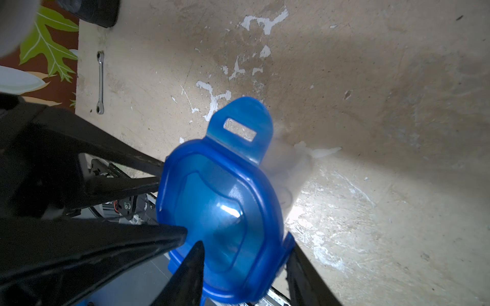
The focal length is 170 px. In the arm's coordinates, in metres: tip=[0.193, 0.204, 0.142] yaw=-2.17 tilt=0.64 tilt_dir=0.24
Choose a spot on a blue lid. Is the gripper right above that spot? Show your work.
Blue lid: at (217, 194)
Spot straight below the gripper: (244, 250)
Error right in the image: about -0.010 m
Error up in the image: about 0.029 m
Image right, in the arm's axes = (cos(yaw), sin(yaw)) = (cos(-2.17), sin(-2.17)) = (-0.564, -0.826)
Image up, in the arm's axes = (-sin(yaw), cos(yaw)) = (0.826, -0.564)
Move = error right * image right + error up * image up = -0.010 * (-0.564, -0.826) + 0.029 * (0.826, -0.564) = (0.030, -0.008) m
Target = tip + move = (0.193, 0.204) + (0.030, -0.008) = (0.223, 0.196) m
Length of the move = sqrt(0.030^2 + (-0.008)^2) = 0.031 m
Lined up (within 0.02 m)? 0.031 >= 0.02, so no
